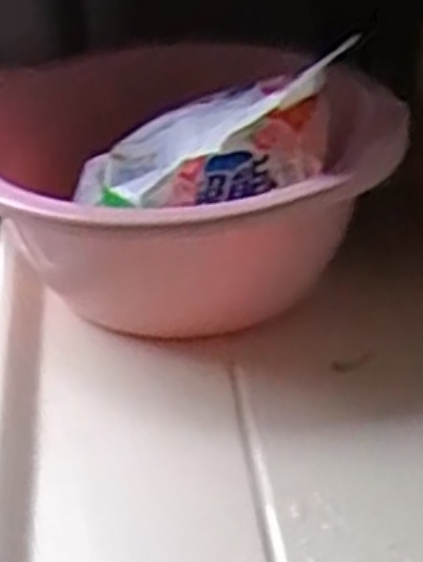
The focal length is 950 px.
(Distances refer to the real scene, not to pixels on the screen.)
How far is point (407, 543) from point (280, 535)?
7.4 cm

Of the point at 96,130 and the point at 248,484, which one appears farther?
the point at 96,130

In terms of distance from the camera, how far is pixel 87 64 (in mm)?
820

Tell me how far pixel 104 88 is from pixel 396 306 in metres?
0.32

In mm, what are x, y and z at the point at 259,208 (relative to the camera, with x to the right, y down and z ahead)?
(30, -45, 595)

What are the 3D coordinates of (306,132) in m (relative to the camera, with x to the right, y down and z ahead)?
(0.067, -0.103, 0.670)

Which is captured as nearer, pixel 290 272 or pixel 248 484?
pixel 248 484

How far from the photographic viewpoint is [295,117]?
0.66 m

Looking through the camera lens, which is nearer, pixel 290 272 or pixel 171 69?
pixel 290 272

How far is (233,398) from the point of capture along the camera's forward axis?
636 mm

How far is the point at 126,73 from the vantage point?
0.81 meters

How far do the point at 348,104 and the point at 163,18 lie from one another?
271mm

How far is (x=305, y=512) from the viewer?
559 millimetres

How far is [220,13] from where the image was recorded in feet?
2.92

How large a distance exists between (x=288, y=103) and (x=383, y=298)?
16.3cm

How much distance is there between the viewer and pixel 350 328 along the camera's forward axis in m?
0.69

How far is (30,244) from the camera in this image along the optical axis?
0.73 meters

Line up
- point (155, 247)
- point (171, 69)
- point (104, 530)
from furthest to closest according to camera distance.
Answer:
point (171, 69), point (155, 247), point (104, 530)

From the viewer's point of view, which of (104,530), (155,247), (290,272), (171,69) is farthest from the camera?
(171,69)

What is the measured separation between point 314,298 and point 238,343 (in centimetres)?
7.6

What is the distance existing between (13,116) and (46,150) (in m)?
0.06

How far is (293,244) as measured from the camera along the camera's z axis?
2.117 feet

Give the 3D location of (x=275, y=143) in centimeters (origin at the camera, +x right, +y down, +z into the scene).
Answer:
(4.6, -9.8, 68.9)
